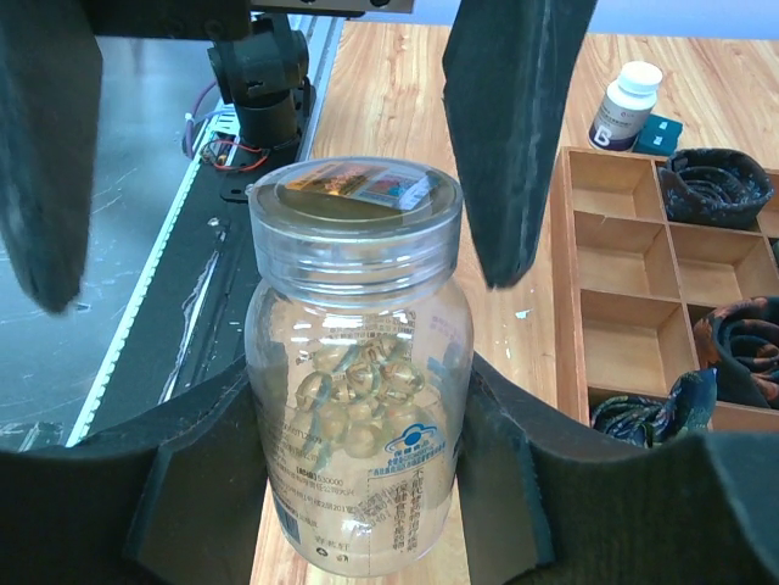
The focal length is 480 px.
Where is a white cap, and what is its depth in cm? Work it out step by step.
Pixel: (639, 76)
Endpoints: (620, 73), (660, 83)
Size in pixels = √((660 − 620)² + (83 − 73)²) = 41 px
Physical size ≈ 4.0 cm
Depth = focal length × physical size ÷ size in pixels = 480 × 4.0 ÷ 41 = 46.8 cm
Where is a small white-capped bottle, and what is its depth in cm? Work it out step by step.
Pixel: (628, 102)
Endpoints: (603, 96), (648, 116)
Size in pixels = √((648 − 603)² + (116 − 96)²) = 49 px
Physical size ≈ 5.0 cm
Depth = focal length × physical size ÷ size in pixels = 480 × 5.0 ÷ 49 = 49.0 cm
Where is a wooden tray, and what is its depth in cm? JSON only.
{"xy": [637, 274], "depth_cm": 44.3}
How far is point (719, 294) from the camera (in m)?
0.43
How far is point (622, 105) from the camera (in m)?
0.49
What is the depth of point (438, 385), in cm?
9.6
